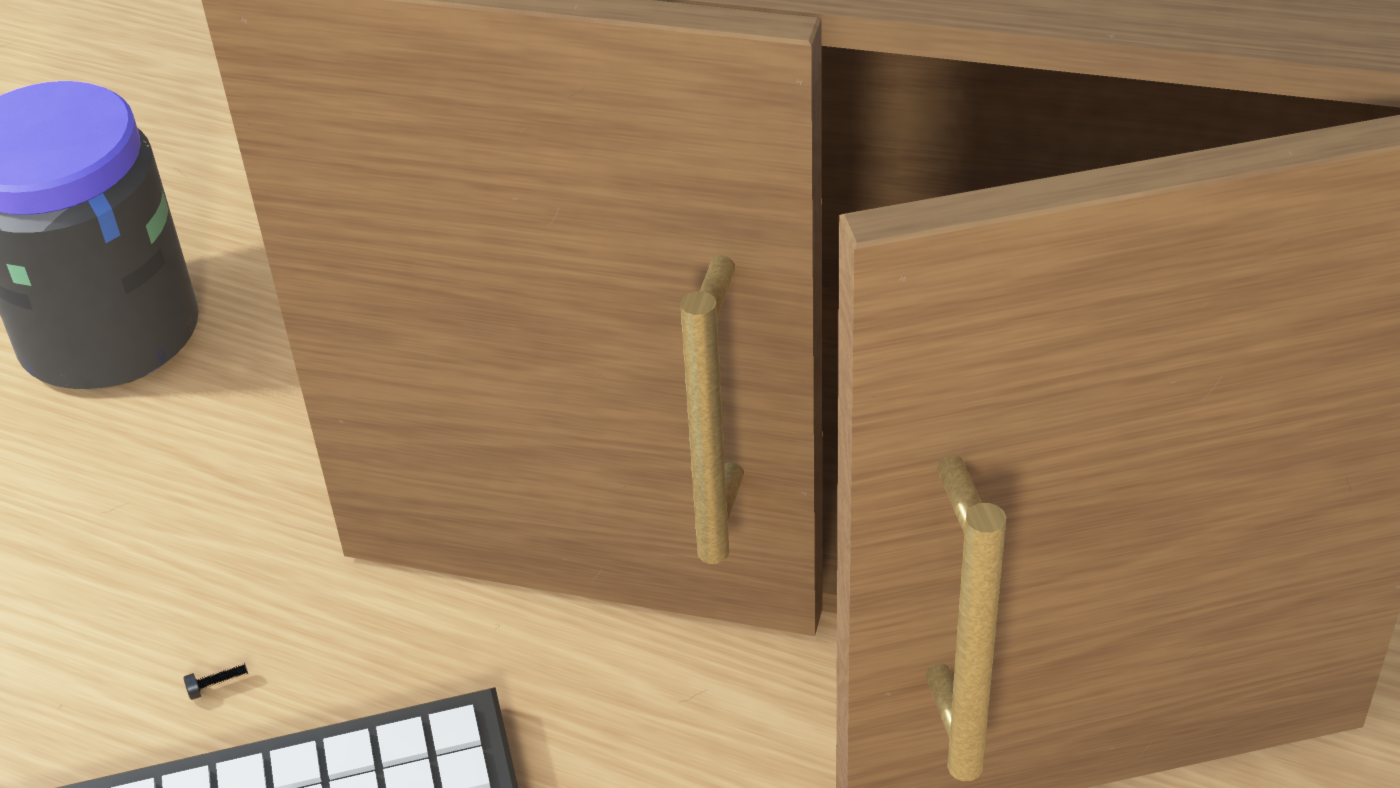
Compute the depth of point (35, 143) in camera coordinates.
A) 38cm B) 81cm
B

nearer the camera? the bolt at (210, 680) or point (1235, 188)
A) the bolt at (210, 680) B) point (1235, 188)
B

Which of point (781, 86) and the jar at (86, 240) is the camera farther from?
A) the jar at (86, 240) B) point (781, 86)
A

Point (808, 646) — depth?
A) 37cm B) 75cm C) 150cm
B

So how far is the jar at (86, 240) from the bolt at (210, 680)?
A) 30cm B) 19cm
B

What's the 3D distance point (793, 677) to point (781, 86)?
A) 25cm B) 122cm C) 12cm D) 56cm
A

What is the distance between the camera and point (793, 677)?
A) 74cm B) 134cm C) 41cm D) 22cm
A

